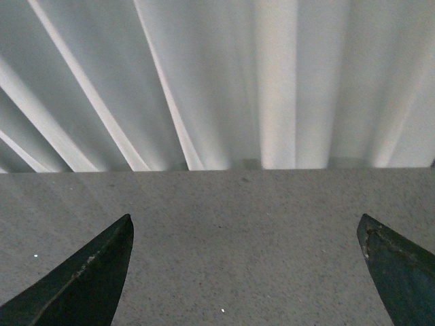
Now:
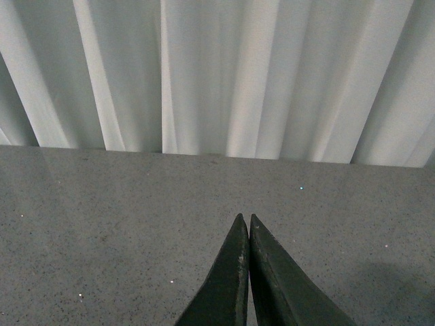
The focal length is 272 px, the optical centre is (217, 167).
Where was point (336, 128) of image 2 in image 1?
[408, 127]
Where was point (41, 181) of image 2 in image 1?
[71, 217]
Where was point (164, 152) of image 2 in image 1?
[190, 169]
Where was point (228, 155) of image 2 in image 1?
[263, 167]
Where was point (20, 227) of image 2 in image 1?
hidden
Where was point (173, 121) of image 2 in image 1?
[191, 140]
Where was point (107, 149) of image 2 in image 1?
[134, 170]
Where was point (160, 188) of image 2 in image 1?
[182, 222]
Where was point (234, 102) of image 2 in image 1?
[260, 109]
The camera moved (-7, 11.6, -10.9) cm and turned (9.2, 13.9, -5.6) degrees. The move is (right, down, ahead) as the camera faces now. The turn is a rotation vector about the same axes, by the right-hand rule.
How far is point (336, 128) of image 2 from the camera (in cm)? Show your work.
In image 1: (408, 127)
Lens distortion: small
With the camera's turn undone = (408, 127) rotated by (-9.2, -13.9, 5.6) degrees = (322, 187)
Disparity in y = 187 - 128 = 59 px
Pixels from centre = 187 - 167 = 20 px
Depth = (focal length * move down - pixels from centre * move ahead) / disparity = (272 * 11.6 - 20 * (-10.9)) / 59 = (3155.2 - (-218)) / 59 = 3373.2 / 59 = 57.2 cm
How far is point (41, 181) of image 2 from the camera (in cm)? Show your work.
In image 1: (71, 217)
Lens distortion: small
With the camera's turn undone = (71, 217) rotated by (-9.2, -13.9, 5.6) degrees = (-47, 257)
Disparity in x = -47 - 41 = -88 px
Pixels from centre = -47 - 217 = -264 px
Depth = (focal length * move right - pixels from centre * move ahead) / disparity = (272 * (-7) - (-264) * (-10.9)) / (-88) = (-1904 - 2877.6) / (-88) = -4781.6 / (-88) = 54.3 cm
